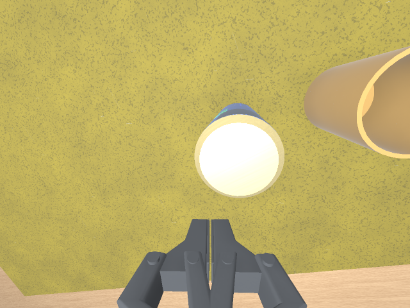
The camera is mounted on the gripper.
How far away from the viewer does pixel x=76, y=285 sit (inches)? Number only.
16
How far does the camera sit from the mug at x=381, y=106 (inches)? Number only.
7
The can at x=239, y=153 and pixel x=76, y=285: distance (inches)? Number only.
21
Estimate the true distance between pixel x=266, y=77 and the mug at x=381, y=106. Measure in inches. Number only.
5
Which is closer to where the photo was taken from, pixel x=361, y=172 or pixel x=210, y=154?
pixel x=210, y=154
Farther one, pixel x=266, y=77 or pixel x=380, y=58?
pixel x=266, y=77
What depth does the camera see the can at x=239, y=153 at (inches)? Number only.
4
